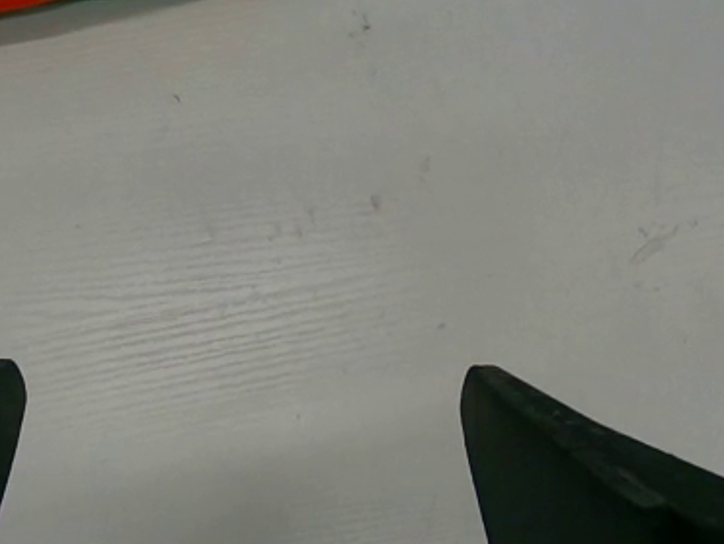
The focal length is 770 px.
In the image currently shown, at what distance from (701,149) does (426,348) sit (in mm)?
165

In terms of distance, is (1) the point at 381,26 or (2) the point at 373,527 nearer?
(2) the point at 373,527

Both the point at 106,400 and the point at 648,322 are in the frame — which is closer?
the point at 106,400

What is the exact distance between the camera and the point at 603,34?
15.08 inches

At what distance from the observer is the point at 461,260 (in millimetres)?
352

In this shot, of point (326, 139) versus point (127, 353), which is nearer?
point (127, 353)

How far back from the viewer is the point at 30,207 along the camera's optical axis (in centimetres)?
32.3

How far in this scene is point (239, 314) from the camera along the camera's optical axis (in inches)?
13.01

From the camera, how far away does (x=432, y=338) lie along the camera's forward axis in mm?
343

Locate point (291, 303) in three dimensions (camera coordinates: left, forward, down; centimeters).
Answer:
(3.2, 33.5, 1.4)

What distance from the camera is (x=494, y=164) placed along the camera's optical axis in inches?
14.26

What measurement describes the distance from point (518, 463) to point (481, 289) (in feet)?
0.760

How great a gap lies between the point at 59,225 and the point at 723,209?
0.305m

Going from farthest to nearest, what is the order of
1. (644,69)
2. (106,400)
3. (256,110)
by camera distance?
(644,69)
(256,110)
(106,400)

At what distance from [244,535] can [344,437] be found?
2.32 inches

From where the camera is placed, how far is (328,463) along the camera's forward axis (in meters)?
0.326

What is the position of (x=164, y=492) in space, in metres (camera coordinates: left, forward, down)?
(0.083, 0.312, 0.093)

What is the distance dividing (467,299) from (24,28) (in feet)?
0.776

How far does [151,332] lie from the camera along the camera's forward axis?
323mm

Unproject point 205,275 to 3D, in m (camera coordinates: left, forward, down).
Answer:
(0.069, 0.331, 0.002)

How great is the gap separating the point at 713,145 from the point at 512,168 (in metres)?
0.099

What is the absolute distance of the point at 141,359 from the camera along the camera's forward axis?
12.60 inches

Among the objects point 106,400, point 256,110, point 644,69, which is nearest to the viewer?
point 106,400
